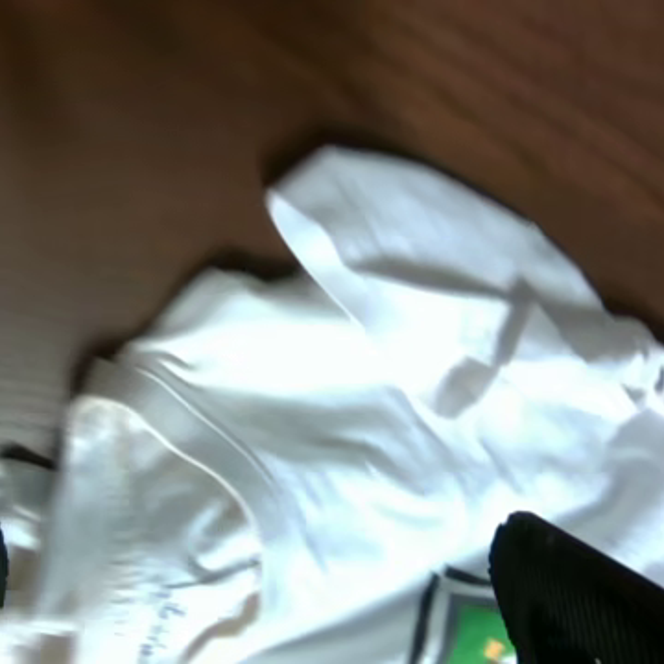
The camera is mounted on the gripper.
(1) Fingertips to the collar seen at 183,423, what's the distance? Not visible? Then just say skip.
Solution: ~13.5 cm
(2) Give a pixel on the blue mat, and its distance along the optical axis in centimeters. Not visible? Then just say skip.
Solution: skip
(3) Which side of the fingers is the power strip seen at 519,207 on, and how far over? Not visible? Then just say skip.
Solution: skip
